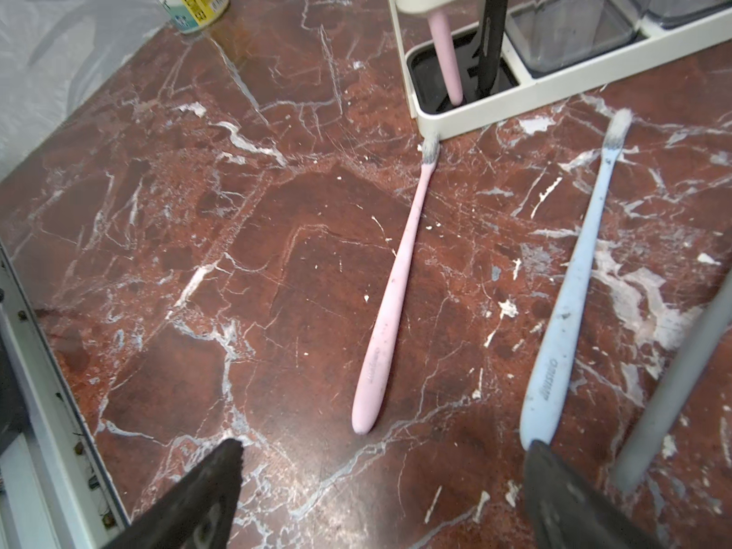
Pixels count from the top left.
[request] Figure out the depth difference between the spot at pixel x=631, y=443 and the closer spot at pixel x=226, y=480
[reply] about 1.3 inches
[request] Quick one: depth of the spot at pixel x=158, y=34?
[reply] about 18.1 inches
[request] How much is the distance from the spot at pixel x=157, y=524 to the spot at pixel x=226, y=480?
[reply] about 0.9 inches
